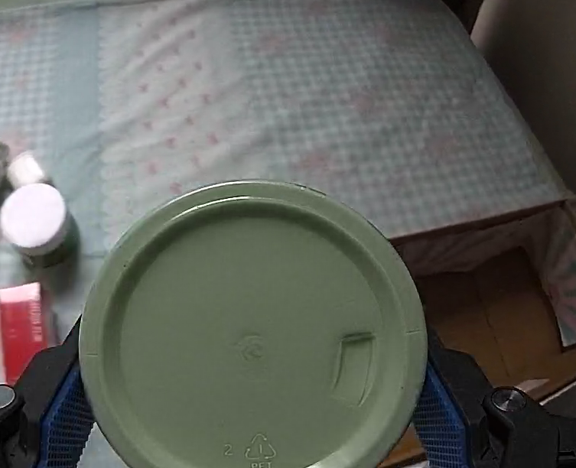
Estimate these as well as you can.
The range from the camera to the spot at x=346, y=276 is nine centimetres.
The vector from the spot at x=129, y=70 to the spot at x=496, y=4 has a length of seventy-five centimetres.
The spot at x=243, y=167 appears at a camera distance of fifty-one centimetres.
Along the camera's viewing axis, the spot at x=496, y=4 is eighty-three centimetres out.
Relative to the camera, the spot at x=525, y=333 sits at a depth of forty-seven centimetres.
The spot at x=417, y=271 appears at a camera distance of forty-six centimetres.
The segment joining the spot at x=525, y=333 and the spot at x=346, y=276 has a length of forty-six centimetres.
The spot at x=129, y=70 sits fifty-five centimetres from the camera.
